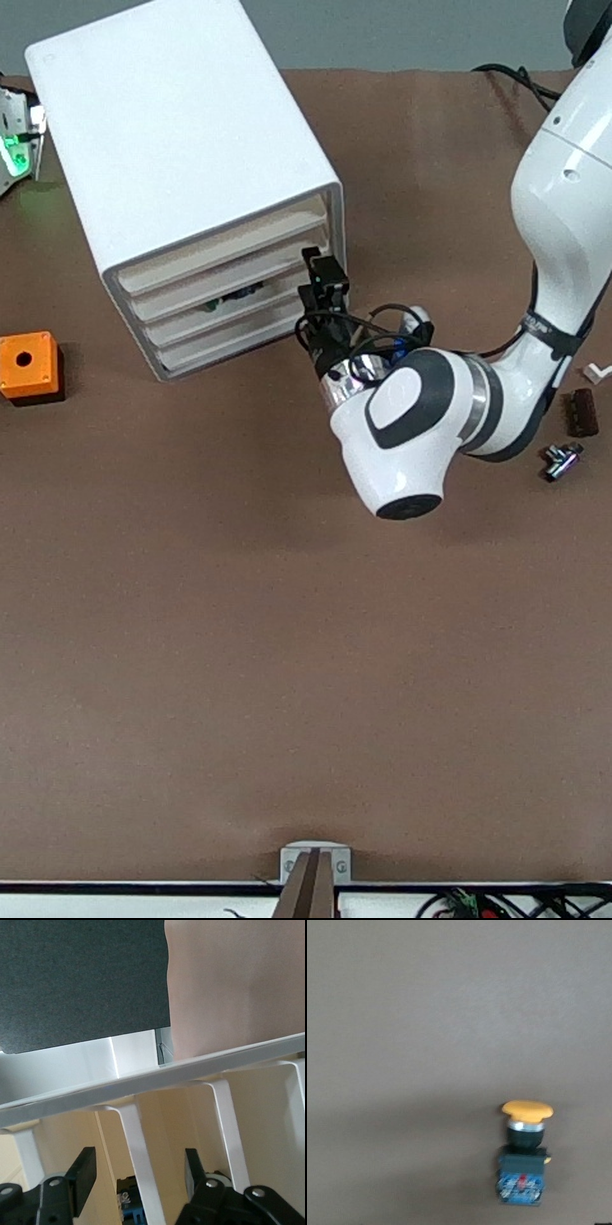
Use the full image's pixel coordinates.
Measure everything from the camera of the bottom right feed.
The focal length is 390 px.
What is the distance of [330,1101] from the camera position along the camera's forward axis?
1.061 ft

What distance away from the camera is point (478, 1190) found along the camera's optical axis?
0.322 metres

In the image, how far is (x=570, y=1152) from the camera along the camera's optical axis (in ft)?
1.036

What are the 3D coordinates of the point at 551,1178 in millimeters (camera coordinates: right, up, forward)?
(78, -90, 318)

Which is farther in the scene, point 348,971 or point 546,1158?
point 348,971

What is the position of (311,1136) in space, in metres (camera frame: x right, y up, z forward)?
(-0.119, -0.052, 0.326)

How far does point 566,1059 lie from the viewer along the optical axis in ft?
1.023

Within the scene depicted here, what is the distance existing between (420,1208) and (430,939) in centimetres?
21.8

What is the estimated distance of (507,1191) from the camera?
29.4 cm

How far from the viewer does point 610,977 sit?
1.003ft

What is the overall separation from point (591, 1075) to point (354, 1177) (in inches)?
8.38

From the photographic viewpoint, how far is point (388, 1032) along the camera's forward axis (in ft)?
1.043

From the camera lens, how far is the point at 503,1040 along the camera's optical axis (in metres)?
0.314

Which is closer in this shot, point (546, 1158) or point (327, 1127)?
point (546, 1158)

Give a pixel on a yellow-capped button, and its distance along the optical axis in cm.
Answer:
(522, 1149), 29.5 cm

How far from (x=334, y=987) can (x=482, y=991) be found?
0.116m

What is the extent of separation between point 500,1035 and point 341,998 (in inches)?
5.05
